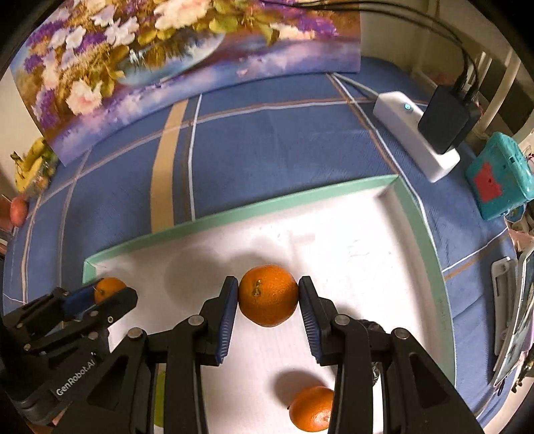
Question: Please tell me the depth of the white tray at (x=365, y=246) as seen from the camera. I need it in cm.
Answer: The z-distance from the camera to the white tray at (x=365, y=246) is 14.5cm.

